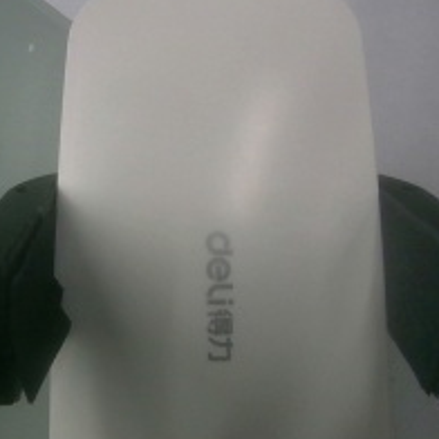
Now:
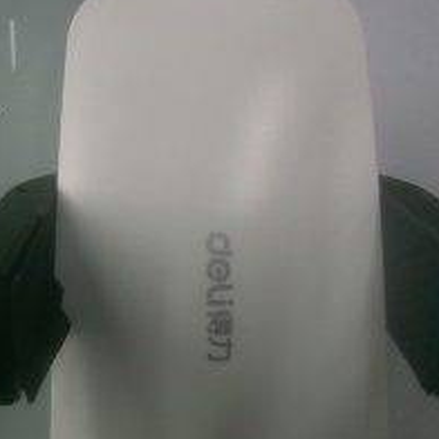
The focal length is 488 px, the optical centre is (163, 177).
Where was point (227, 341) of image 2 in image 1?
moved
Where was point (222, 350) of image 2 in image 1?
moved
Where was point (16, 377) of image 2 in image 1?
on the gripper
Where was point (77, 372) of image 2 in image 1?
moved
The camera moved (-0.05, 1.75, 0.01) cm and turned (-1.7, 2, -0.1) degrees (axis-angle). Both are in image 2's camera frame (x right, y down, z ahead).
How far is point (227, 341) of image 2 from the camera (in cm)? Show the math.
Match in image 1: it moved, so can't triangulate
Depth ≈ 7.7 cm
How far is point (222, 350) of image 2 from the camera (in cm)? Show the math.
Match in image 1: it moved, so can't triangulate
Depth ≈ 7.7 cm
